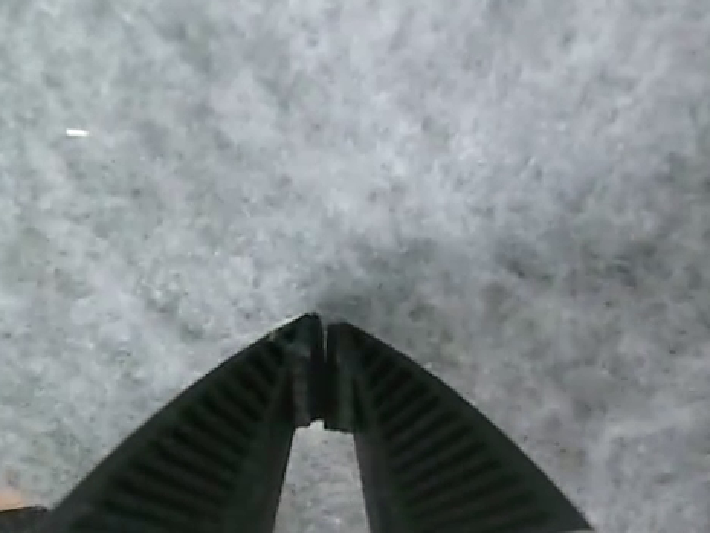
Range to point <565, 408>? The distance between the lens and point <565, 408> is 133 millimeters.
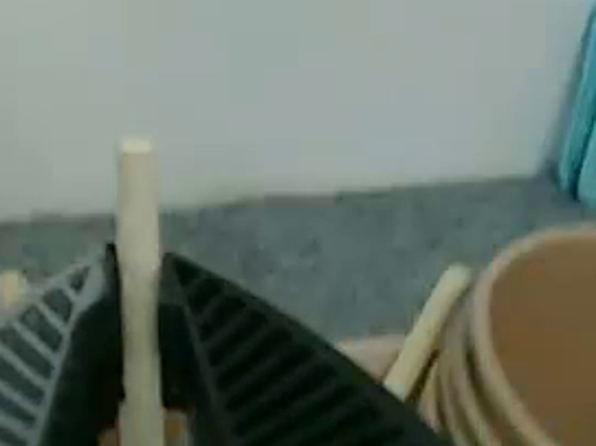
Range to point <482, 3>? The distance between the lens and point <482, 3> is 576 millimeters.
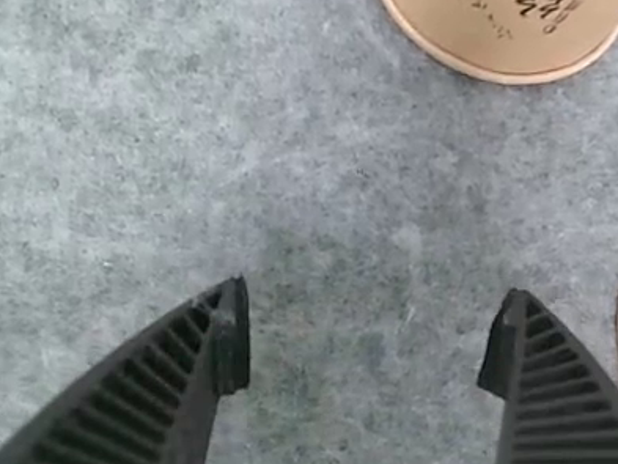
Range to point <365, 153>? The distance between the lens and point <365, 153> is 175 millimeters.
